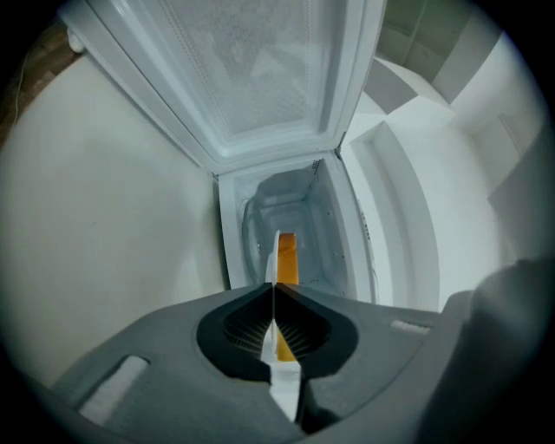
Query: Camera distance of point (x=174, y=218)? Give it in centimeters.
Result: From the viewpoint of this photo, point (x=174, y=218) is 14.4 cm away.
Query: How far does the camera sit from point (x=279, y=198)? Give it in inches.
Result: Point (x=279, y=198) has a depth from the camera of 18.2 in.
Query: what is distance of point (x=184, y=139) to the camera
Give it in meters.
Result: The camera sees point (x=184, y=139) at a depth of 0.137 m.
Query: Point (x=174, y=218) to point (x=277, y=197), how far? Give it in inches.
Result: Taking depth into account, point (x=174, y=218) and point (x=277, y=197) are 13.8 in apart.
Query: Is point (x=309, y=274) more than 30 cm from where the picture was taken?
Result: Yes.
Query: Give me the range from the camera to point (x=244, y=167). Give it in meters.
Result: The estimated depth of point (x=244, y=167) from the camera is 0.235 m.
